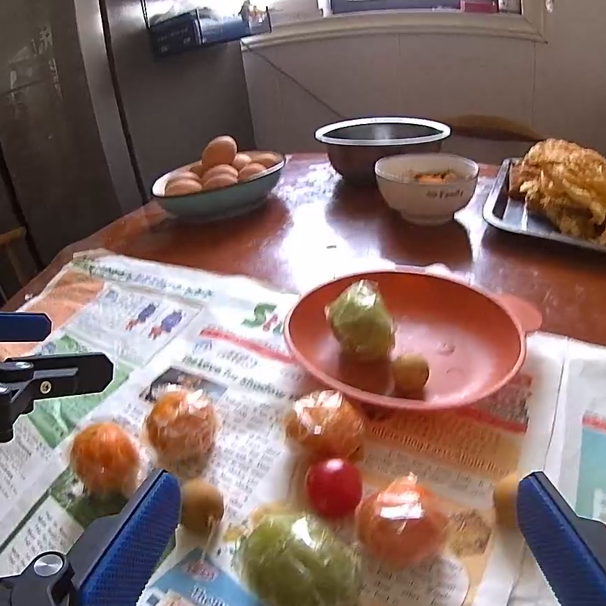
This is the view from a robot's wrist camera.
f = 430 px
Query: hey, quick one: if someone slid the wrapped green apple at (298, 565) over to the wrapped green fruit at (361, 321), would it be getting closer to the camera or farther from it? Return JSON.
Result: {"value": "farther"}
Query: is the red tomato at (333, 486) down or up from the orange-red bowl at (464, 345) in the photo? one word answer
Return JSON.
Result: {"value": "down"}
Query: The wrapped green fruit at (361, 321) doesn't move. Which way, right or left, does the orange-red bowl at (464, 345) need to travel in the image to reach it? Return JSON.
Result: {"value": "left"}
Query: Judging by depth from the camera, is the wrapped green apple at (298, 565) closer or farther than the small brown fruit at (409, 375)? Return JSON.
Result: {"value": "closer"}
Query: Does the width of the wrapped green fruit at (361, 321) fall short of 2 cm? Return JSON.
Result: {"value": false}
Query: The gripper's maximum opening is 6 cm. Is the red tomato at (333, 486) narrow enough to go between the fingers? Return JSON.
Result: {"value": true}
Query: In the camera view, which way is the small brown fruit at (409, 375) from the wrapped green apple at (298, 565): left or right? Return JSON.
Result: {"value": "right"}
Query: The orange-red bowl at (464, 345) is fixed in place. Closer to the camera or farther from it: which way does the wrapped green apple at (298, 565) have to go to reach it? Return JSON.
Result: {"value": "farther"}
